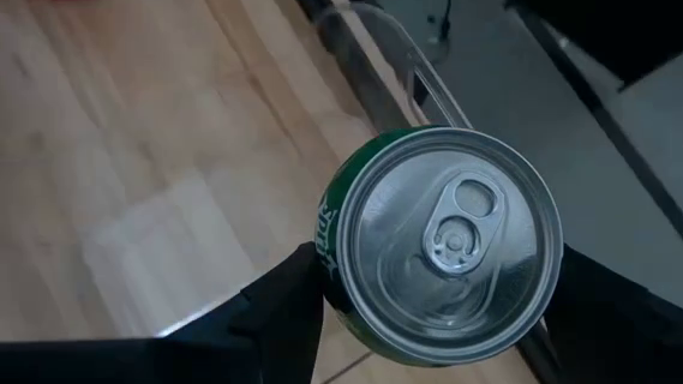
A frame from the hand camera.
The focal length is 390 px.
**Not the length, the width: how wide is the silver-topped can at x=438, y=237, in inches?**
2.2 inches

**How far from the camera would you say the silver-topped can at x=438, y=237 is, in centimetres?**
8.7 centimetres

